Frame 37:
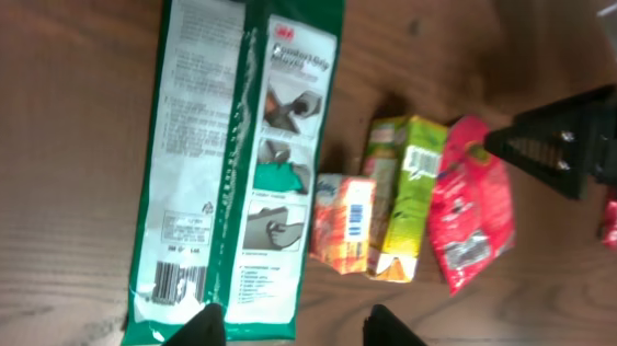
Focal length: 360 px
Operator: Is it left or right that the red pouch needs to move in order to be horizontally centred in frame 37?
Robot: left
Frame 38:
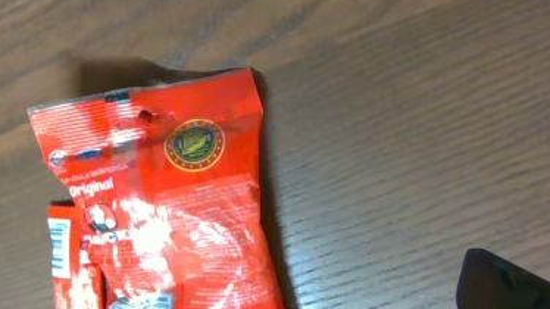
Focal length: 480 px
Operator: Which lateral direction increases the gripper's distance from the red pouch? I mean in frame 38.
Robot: right
